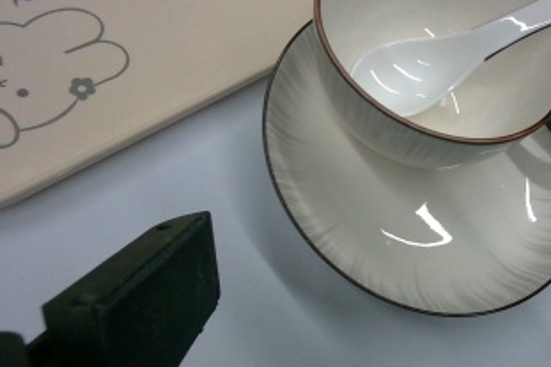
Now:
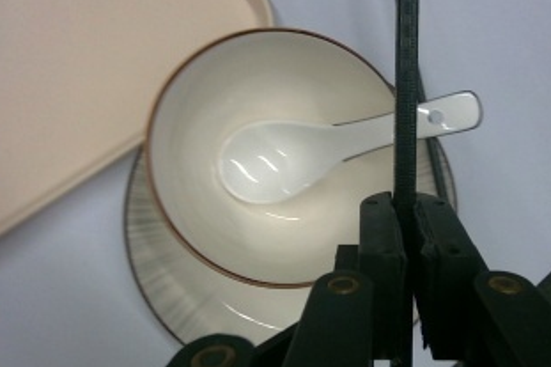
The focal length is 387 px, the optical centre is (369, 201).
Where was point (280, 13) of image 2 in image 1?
out of view
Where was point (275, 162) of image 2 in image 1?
[413, 72]
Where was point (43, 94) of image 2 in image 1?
[189, 28]
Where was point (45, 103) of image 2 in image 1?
[189, 35]
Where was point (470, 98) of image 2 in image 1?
out of view
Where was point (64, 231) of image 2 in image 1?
[190, 150]
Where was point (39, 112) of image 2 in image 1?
[184, 41]
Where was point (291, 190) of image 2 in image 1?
[426, 102]
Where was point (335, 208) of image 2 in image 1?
[464, 132]
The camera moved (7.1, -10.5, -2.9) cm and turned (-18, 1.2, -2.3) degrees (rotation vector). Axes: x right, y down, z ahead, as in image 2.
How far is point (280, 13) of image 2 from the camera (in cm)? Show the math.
Same point in image 1: out of view, so can't triangulate
Depth ≈ 23.6 cm
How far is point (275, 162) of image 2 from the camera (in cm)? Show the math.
Same point in image 1: (413, 72)
Lens distortion: small
Without the rotation = (413, 72) rotated by (18, -1.2, 2.3) degrees = (421, -82)
Parallax in y = -82 - 162 = -244 px
Pixels from centre = -82 - 201 = -283 px
Depth = (focal length * move down - pixels from centre * move ahead) / parallax = (387 * (-10.5) - (-283) * (-2.9)) / (-244) = (-4063.5 - 820.7) / (-244) = -4884.2 / (-244) = 20.0 cm
